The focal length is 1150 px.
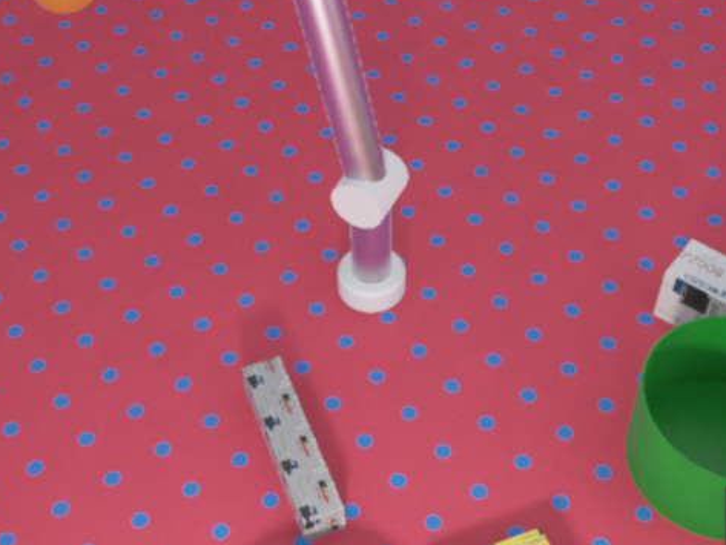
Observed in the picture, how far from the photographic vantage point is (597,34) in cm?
165.1

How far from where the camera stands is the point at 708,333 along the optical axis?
1195mm

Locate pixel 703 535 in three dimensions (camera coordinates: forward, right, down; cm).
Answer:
(114.0, 34.0, 26.2)

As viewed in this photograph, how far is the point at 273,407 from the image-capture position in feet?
3.933

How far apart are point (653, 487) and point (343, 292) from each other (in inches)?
16.17

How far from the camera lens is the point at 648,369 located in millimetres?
1172

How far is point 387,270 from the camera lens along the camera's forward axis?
1.311 m

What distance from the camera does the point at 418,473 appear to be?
1.195 metres

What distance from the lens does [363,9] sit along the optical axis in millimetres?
1695

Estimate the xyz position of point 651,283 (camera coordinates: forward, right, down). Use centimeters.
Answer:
(135.4, 34.2, 1.3)

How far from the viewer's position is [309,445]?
116.8 centimetres
